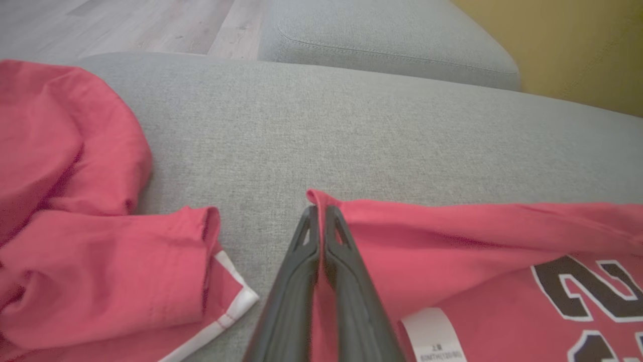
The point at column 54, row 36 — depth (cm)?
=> It's roughly 93.4 cm from the lens.
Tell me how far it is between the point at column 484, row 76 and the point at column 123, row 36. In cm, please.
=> I'd say 134.7 cm.
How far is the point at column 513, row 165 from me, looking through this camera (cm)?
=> About 20.4 cm.
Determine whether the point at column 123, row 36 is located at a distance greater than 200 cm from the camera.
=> Nope
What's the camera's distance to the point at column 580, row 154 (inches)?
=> Its depth is about 9.2 in.
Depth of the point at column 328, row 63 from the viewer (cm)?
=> It's 43.4 cm away.
